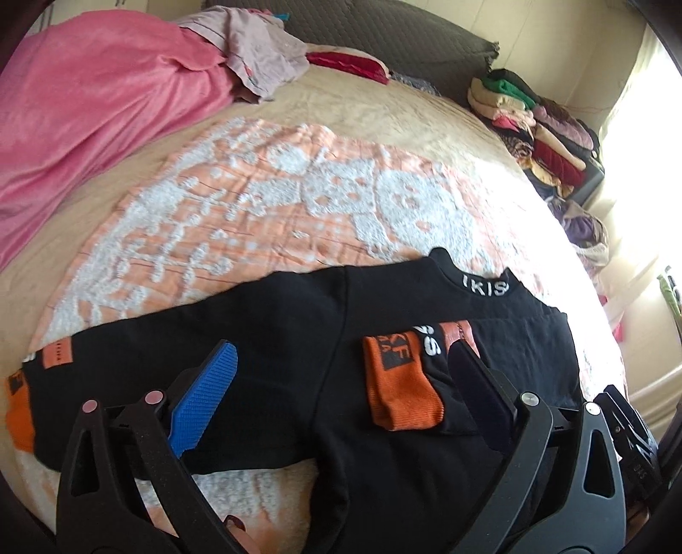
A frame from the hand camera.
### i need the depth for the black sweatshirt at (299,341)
19.3 cm

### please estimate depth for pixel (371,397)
18.8 cm

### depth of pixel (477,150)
75.7 cm

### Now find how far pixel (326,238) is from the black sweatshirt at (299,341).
13.4 cm

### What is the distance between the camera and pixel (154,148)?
34.0 cm

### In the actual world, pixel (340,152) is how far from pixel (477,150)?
61.7 cm

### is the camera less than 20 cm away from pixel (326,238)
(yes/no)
No

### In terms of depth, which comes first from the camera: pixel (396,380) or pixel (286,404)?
Pixel (286,404)

